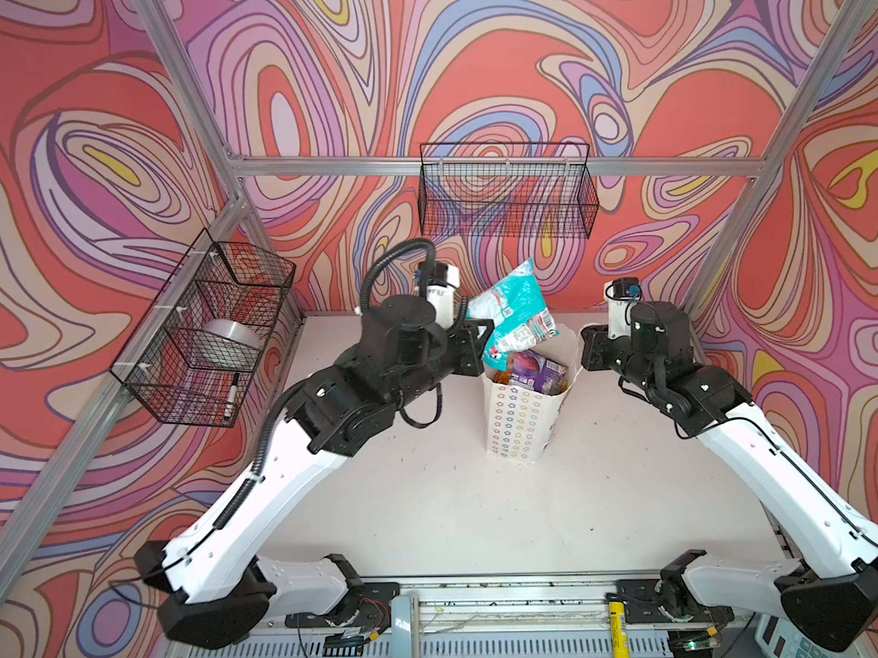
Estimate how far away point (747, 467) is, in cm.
46.0
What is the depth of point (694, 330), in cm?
126.3
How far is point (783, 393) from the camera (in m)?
0.894
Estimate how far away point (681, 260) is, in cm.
115.6
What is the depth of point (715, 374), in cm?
50.6
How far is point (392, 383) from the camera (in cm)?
43.7
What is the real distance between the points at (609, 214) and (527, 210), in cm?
21.3
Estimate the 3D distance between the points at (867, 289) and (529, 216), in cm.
68.3
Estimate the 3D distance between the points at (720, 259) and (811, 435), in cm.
52.4
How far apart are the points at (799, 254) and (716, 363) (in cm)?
37.9
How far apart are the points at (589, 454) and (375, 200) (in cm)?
79.8
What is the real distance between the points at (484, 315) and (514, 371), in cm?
26.3
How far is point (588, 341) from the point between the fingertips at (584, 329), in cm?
10.3
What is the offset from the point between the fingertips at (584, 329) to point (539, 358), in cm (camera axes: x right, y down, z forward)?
-6.1, 5.3, 11.9
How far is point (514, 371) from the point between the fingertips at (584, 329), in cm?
16.5
